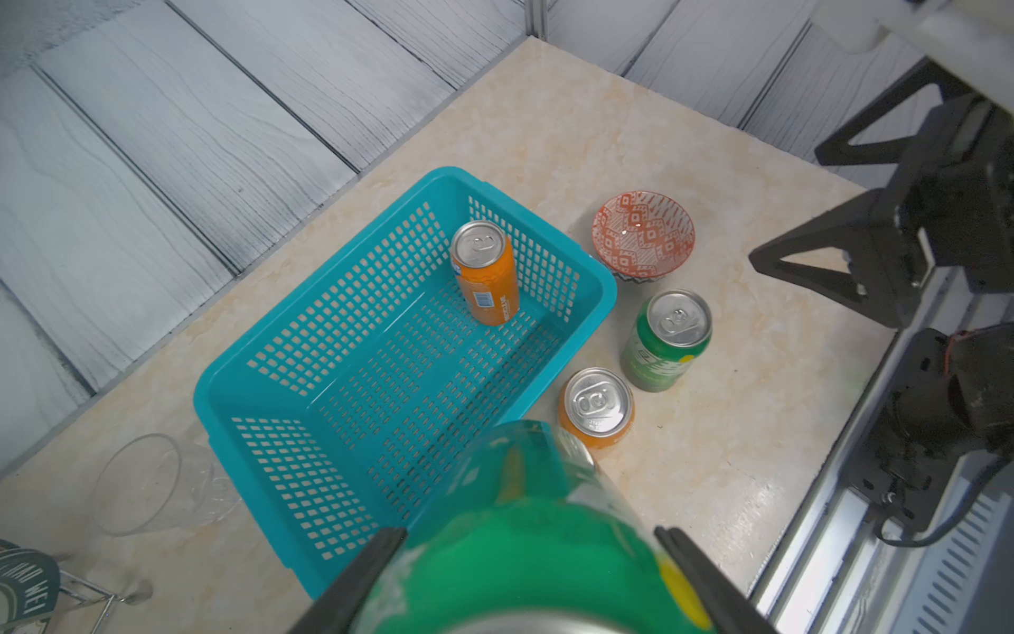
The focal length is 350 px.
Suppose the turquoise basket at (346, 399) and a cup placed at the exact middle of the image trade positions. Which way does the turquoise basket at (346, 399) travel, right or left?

Right

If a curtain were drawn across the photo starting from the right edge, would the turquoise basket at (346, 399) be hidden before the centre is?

No

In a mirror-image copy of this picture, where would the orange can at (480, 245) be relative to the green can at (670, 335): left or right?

Right

